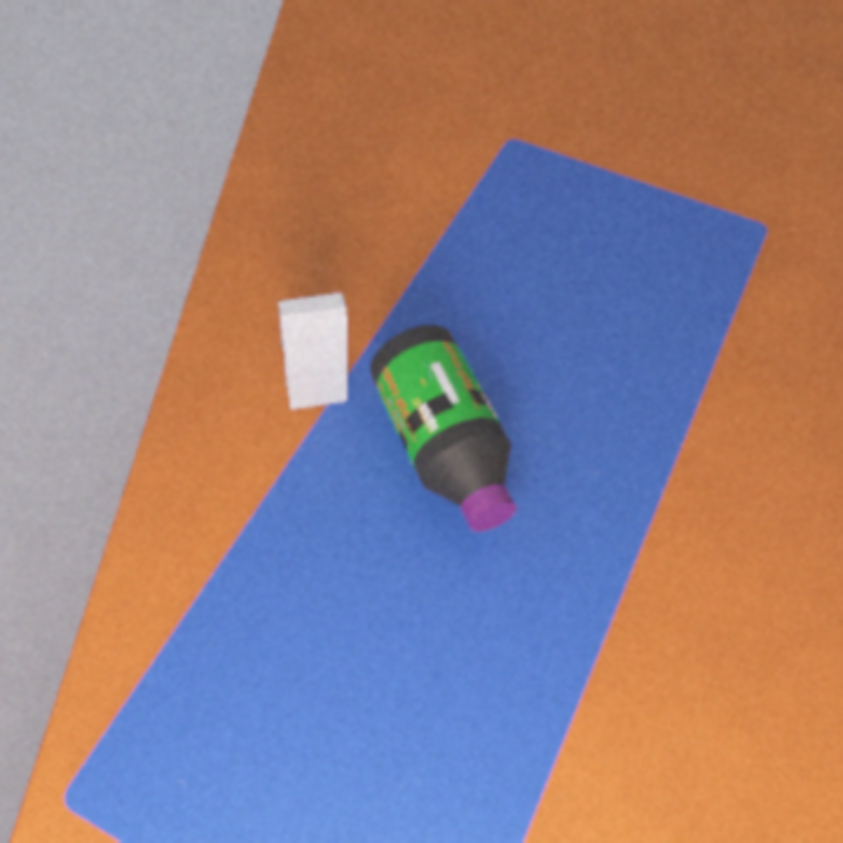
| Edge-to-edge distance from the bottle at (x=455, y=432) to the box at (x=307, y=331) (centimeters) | 1.6 |
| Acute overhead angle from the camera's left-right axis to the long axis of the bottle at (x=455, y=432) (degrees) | 68 |
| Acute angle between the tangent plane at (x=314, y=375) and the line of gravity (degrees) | 0 |
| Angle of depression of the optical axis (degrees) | 56 |
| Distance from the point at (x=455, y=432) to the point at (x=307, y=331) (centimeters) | 10.7 |
